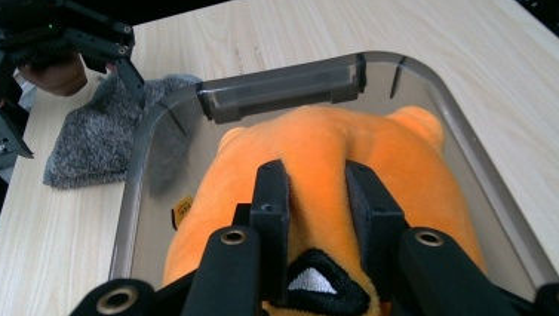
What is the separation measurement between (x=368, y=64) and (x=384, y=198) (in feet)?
0.391

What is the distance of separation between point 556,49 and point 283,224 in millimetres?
412

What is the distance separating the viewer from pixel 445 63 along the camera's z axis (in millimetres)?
346

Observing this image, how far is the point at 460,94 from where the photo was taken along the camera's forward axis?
0.320 m

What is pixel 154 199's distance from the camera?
0.540ft

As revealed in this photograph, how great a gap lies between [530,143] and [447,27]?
0.557 ft

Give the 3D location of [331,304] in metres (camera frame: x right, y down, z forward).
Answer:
(0.012, 0.034, 0.074)

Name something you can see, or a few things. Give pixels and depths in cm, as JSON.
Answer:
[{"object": "cloth", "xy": [95, 135], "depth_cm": 29.4}, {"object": "plush", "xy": [329, 155], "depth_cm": 10.1}]

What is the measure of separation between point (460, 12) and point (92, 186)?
45.6 centimetres

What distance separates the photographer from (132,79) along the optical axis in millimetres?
268

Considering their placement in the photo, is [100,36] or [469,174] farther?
[100,36]

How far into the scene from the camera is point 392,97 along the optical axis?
18.8 cm

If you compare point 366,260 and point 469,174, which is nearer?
point 366,260

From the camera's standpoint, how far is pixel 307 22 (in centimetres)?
41.2

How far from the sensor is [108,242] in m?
0.283

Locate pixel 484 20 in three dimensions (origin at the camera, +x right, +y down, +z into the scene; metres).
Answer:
(0.238, -0.161, 0.374)

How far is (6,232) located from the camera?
0.302 m

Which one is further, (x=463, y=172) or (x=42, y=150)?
(x=42, y=150)
